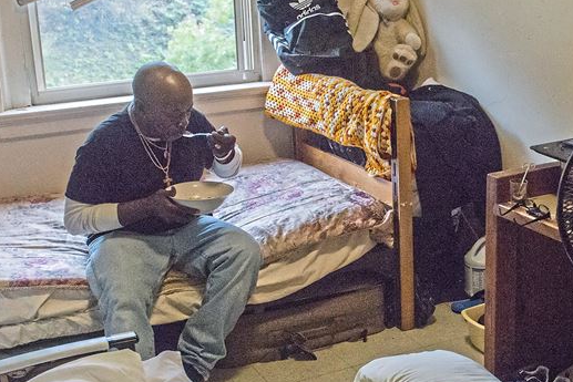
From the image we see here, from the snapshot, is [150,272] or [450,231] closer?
[150,272]

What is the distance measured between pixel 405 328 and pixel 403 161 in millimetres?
620

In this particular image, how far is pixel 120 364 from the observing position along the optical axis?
217 centimetres

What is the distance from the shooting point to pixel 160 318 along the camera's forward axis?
2995 millimetres

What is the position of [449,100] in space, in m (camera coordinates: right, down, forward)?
(0.64, -0.36, 3.69)

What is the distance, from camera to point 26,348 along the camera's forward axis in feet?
9.71

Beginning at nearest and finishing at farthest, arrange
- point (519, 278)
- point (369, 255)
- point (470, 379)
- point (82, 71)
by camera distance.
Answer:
1. point (470, 379)
2. point (519, 278)
3. point (369, 255)
4. point (82, 71)

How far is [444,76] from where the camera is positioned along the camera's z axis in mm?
3987

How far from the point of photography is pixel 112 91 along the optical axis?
405 cm

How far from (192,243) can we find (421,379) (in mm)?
1020

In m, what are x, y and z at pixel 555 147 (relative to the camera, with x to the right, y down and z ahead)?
(0.82, -0.13, 2.82)

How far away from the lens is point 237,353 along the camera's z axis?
3203 millimetres

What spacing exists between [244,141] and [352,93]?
88 cm

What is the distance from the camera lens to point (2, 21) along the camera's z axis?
381cm

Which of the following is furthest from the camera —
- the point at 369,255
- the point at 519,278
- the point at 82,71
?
the point at 82,71

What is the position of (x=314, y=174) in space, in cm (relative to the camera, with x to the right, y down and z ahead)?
(11, -7, 381)

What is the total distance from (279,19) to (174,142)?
1.12m

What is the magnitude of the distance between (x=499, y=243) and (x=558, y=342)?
1.37 ft

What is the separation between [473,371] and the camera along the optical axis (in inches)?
90.9

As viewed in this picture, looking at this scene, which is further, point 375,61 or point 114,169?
point 375,61

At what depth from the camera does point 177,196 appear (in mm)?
2934

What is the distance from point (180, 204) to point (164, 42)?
1.39m

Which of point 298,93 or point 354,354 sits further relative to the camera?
point 298,93
